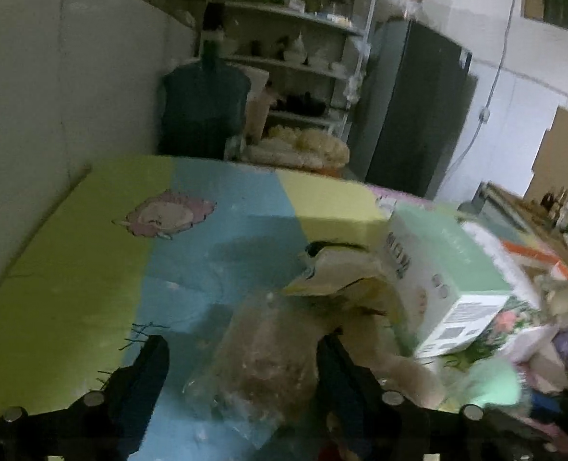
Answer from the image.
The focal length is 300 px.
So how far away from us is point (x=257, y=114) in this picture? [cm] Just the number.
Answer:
123.6
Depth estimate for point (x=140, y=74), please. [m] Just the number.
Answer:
0.499
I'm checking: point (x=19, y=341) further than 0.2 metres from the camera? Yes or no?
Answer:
No.
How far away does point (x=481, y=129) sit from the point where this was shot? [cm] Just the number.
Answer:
164.0
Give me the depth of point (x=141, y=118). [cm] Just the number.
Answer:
56.2
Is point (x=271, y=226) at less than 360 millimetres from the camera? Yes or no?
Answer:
Yes.
